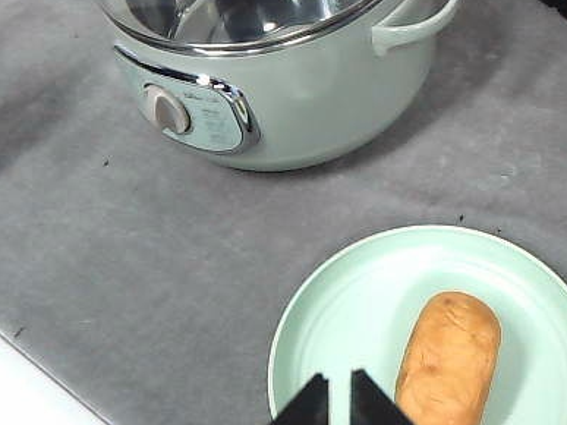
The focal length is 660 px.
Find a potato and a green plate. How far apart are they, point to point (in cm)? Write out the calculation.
Potato: pixel (450, 364), depth: about 36.6 cm
Green plate: pixel (340, 326), depth: about 44.0 cm
Gap across the image: about 6.1 cm
Depth gap = 44.0 - 36.6 = 7.4 cm
Total distance = sqrt(gap across the image^2 + depth gap^2) = sqrt(6.1^2 + 7.4^2) = 9.6 cm
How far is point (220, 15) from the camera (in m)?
0.58
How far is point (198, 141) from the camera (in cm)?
47.5
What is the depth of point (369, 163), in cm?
51.9
